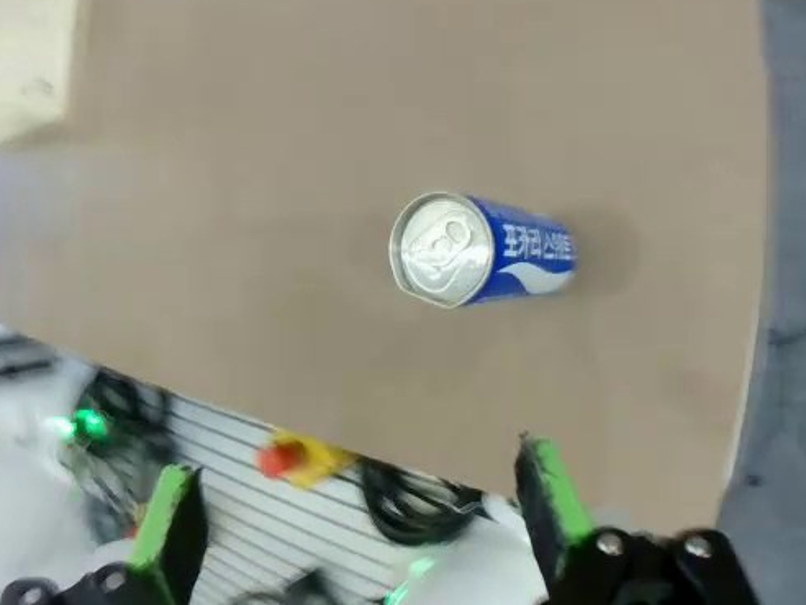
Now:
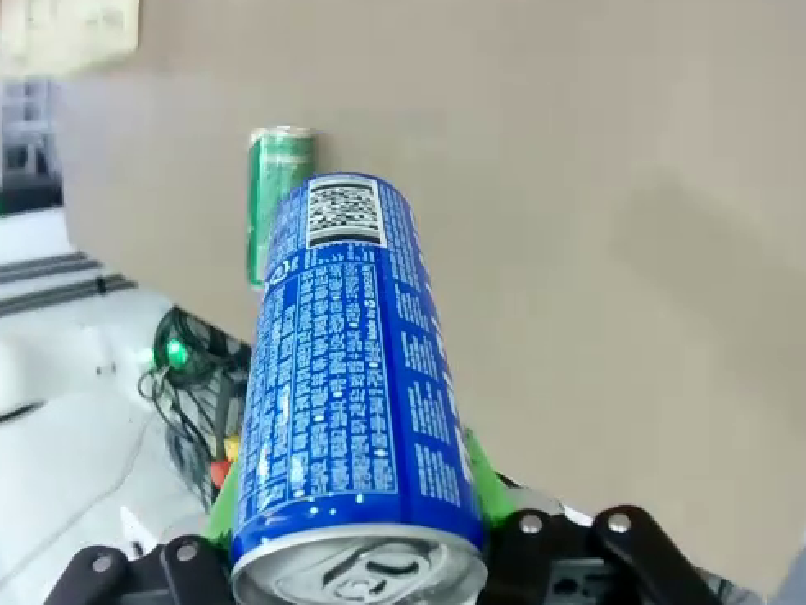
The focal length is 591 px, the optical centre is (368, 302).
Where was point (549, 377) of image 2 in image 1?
[468, 377]
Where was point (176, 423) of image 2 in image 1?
[96, 494]
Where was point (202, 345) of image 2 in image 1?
[121, 413]
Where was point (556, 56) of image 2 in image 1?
[456, 97]
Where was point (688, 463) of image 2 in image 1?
[605, 432]
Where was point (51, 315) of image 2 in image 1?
out of view
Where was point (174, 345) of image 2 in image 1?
[93, 417]
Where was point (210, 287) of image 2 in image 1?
[136, 343]
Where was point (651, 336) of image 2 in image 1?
[556, 324]
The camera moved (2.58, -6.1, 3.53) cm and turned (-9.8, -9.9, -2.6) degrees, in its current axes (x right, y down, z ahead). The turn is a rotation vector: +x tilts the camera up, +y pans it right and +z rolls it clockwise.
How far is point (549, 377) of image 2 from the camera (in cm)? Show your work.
In image 1: (468, 377)
Lens distortion: small
Without the rotation = (468, 377) rotated by (9.8, 9.9, 2.6) degrees = (575, 283)
Disparity in y = 283 - 377 = -94 px
Pixels from centre = 283 - 302 = -19 px
Depth = (focal length · move down - pixels from centre · move ahead) / disparity = (591 · (-6.1) - (-19) · 3.53) / (-94) = (-3605.1 - (-67.07)) / (-94) = -3538.03 / (-94) = 37.6 cm
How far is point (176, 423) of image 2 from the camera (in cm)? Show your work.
In image 1: (96, 494)
Lens distortion: too large to triangulate
Depth by eye ≈ 104.7 cm
